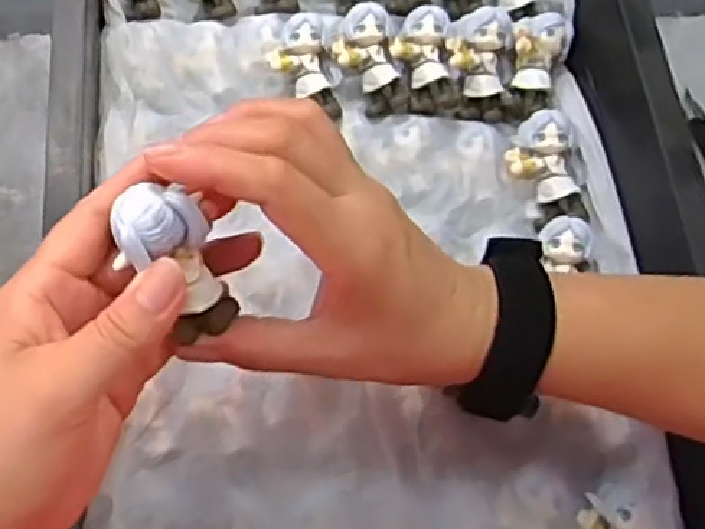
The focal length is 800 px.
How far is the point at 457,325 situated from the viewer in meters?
0.320

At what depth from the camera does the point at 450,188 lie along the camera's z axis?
46.4 cm

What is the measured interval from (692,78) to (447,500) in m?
0.317

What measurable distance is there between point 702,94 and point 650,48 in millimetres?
114

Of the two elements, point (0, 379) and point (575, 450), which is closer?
point (0, 379)

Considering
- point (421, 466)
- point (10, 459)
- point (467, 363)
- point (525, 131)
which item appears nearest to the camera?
point (10, 459)

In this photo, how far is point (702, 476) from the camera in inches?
14.99

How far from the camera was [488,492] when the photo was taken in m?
0.409

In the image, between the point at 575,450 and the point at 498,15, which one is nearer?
the point at 575,450

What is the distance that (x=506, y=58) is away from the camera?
1.585 feet

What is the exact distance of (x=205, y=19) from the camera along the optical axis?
0.465m

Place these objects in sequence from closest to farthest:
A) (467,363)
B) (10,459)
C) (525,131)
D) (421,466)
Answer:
(10,459)
(467,363)
(421,466)
(525,131)

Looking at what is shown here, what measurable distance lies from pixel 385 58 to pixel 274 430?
214 millimetres

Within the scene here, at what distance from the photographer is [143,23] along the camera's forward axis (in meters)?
0.448

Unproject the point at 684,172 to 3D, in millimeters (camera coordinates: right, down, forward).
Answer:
(153, -46, 424)

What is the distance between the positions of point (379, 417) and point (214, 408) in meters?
0.080

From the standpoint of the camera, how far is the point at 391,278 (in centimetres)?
29.3

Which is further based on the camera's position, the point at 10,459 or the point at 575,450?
the point at 575,450

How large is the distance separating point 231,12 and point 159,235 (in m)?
0.252

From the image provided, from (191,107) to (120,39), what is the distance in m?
0.055

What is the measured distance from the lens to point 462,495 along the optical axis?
404 mm

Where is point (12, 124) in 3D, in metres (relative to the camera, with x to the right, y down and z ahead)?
(-0.200, -0.082, 0.442)

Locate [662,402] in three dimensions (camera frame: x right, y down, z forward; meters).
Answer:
(0.113, 0.051, 0.340)
